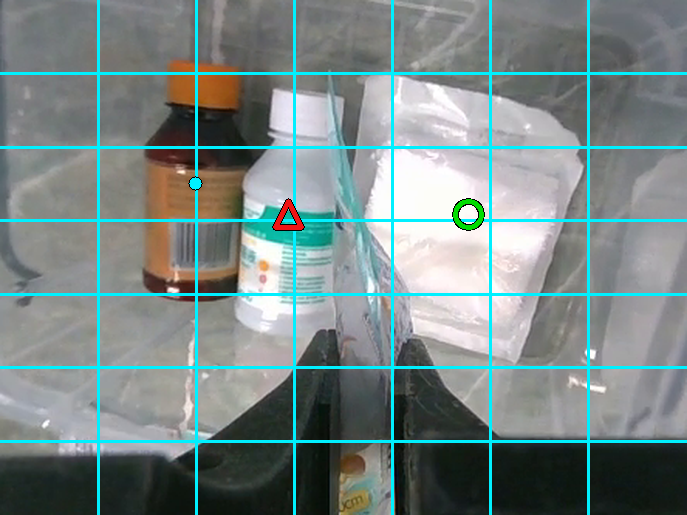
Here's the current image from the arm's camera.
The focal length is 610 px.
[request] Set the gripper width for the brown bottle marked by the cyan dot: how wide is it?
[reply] Approx. 3.8 cm
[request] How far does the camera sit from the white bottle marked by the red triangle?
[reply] Approx. 23.9 cm
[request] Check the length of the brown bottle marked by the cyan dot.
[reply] Approx. 9.8 cm
